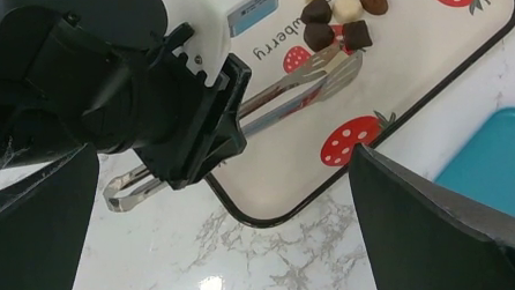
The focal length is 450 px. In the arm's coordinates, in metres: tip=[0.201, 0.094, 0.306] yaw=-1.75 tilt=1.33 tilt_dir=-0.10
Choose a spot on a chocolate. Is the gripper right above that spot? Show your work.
Chocolate: pixel (316, 35)
Going straight down, the gripper lands at: (326, 254)
Offset right in the picture ≈ 0.014 m (measured in the arm's xy plane; from this camera angle, the point appears left of the landing spot)
Offset up in the picture ≈ 0.218 m
Picture right, in the arm's axes = (cos(yaw), sin(yaw)) = (cos(-1.75), sin(-1.75)) = (-0.178, -0.984)
Picture up, in the arm's axes = (-sin(yaw), cos(yaw)) = (0.984, -0.178)
Move = offset right * picture right + offset up * picture up = 0.014 * (-0.178, -0.984) + 0.218 * (0.984, -0.178) = (0.212, -0.053) m
New position = tip + move = (0.201, 0.094) + (0.212, -0.053) = (0.413, 0.041) m
Length of the move = sqrt(0.212^2 + (-0.053)^2) = 0.219 m
Lined up (within 0.02 m)? 0.219 >= 0.02, so no
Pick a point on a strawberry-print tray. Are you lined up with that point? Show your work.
Strawberry-print tray: pixel (453, 6)
Going straight down, the gripper lands at: (326, 254)
Offset right in the picture ≈ 0.153 m
Offset up in the picture ≈ 0.233 m
Picture right, in the arm's axes = (cos(yaw), sin(yaw)) = (cos(-1.75), sin(-1.75)) = (-0.178, -0.984)
Picture up, in the arm's axes = (-sin(yaw), cos(yaw)) = (0.984, -0.178)
Move = offset right * picture right + offset up * picture up = 0.153 * (-0.178, -0.984) + 0.233 * (0.984, -0.178) = (0.202, -0.192) m
New position = tip + move = (0.201, 0.094) + (0.202, -0.192) = (0.403, -0.098) m
Length of the move = sqrt(0.202^2 + (-0.192)^2) = 0.279 m
Lined up (within 0.02 m)? 0.279 >= 0.02, so no
